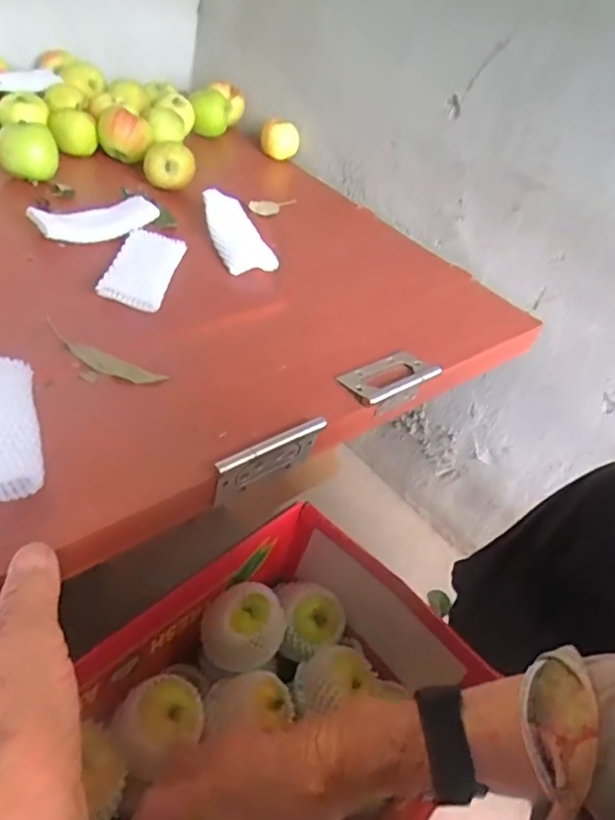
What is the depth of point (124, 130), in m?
0.74
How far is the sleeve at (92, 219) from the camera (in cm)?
60.5
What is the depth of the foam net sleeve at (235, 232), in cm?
65.1
